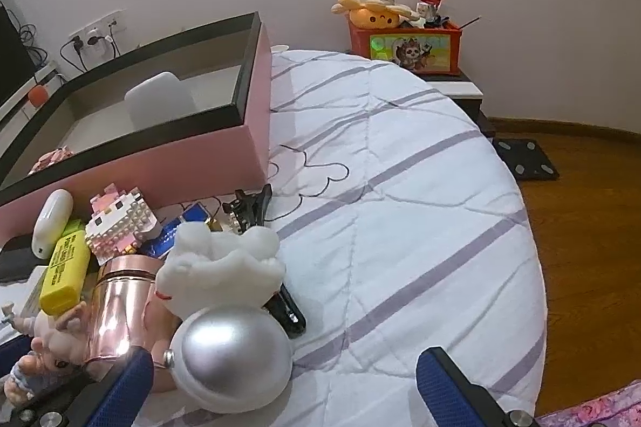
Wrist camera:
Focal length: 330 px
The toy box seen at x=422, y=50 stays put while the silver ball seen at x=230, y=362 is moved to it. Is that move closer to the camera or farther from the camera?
Farther.

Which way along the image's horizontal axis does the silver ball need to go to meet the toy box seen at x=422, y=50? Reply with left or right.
Right.

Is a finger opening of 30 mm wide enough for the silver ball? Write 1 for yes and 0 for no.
0

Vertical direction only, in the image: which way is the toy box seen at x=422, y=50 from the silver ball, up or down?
Up.

